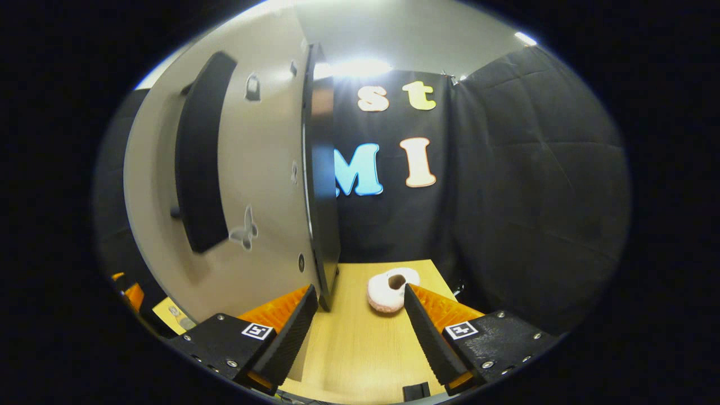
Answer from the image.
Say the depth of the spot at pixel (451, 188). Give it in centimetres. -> 83.8cm
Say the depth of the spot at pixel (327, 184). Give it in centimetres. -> 51.0cm
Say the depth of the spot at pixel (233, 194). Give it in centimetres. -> 13.6cm
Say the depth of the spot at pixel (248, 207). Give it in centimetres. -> 16.2cm
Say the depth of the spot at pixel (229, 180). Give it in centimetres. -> 12.9cm
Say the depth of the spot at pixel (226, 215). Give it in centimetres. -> 12.3cm
